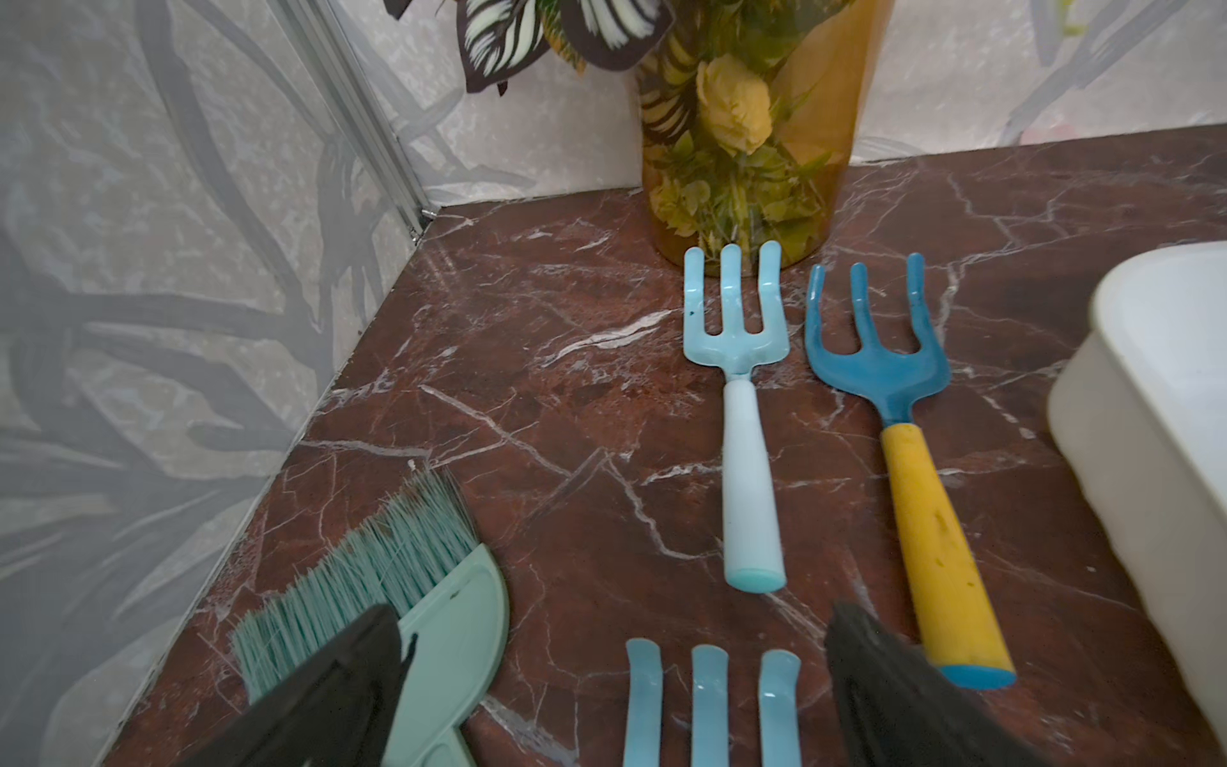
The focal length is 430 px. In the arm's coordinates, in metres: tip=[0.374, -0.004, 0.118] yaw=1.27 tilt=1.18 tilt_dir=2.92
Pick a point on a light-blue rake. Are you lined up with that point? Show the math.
Light-blue rake: pixel (710, 704)
Spot straight below the gripper: (660, 692)
Error right in the image ~ 0.020 m
Error up in the image ~ -0.004 m
Image right, in the arm's axes = (cos(yaw), sin(yaw)) = (cos(1.27), sin(1.27)) = (0.296, 0.955)
Image up, in the arm's axes = (-sin(yaw), cos(yaw)) = (-0.955, 0.296)
Move = error right * image right + error up * image up = 0.020 * (0.296, 0.955) + (-0.004) * (-0.955, 0.296) = (0.010, 0.018) m
New position = tip + move = (0.374, -0.004) + (0.010, 0.018) = (0.384, 0.014) m
Distance to move = sqrt(0.010**2 + 0.018**2) = 0.021 m
Lined up (within 0.02 m)? 0.021 >= 0.02, so no
